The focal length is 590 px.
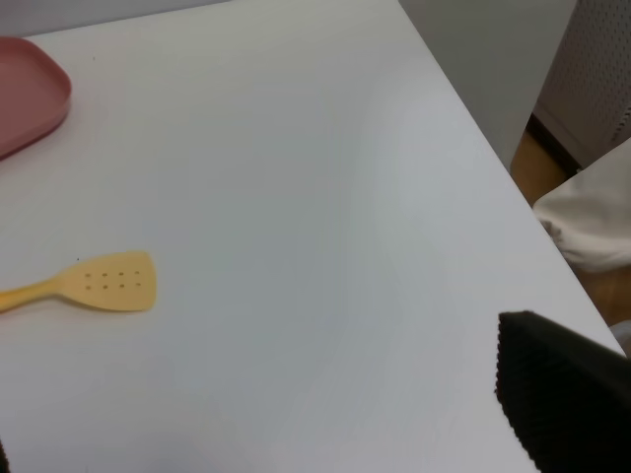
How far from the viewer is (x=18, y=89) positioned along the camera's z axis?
53.9cm

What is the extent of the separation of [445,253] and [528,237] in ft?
0.190

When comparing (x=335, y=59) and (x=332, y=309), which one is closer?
(x=332, y=309)

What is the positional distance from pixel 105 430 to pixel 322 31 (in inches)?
15.98

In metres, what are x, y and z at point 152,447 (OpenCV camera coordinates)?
(-0.090, 0.116, 0.336)

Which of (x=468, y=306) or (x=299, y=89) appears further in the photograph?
(x=299, y=89)

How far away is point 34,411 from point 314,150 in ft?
0.878

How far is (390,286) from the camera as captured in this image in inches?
15.32

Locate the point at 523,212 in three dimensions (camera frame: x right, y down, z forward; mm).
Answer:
(147, -20, 419)

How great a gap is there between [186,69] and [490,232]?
12.49 inches

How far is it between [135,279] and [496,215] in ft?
0.828

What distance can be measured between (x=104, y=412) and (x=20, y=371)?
2.58 inches

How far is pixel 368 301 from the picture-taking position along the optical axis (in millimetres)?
384

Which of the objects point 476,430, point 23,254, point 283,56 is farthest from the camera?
point 283,56

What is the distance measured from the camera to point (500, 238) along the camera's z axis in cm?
40.6

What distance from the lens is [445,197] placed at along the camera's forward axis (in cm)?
43.3

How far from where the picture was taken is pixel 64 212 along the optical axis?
45.2cm

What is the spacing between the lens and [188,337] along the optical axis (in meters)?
0.377

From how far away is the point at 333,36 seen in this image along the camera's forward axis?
0.566m

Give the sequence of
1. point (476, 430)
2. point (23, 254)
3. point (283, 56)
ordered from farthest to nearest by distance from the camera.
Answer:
1. point (283, 56)
2. point (23, 254)
3. point (476, 430)

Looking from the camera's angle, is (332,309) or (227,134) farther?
(227,134)

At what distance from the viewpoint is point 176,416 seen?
34.6cm

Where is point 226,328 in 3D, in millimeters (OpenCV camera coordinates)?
(-56, 56, 379)
